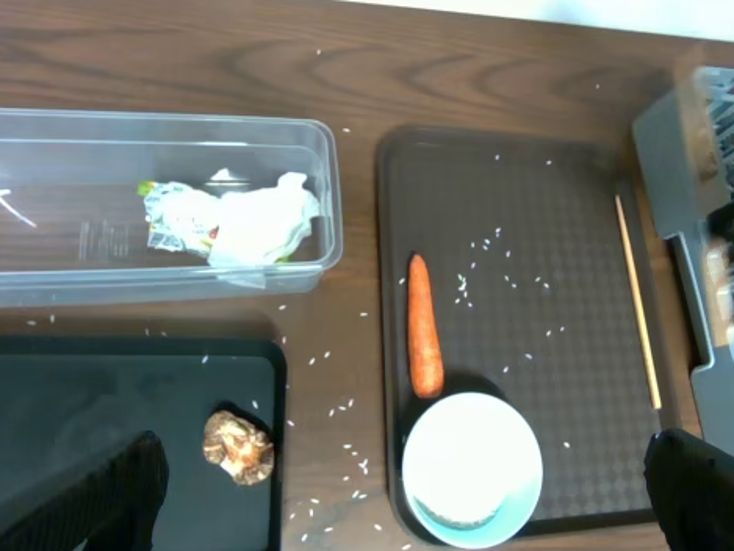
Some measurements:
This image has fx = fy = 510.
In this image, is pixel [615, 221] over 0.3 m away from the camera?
Yes.
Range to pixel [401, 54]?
~0.591 m.
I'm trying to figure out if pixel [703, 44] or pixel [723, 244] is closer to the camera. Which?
Pixel [723, 244].
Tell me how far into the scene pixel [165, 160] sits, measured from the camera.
~0.457 m.
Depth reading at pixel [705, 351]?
~0.499 m.
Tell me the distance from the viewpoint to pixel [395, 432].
~0.453 m.
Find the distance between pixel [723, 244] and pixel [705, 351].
~0.112 m.
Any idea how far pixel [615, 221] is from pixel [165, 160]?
~0.472 m.
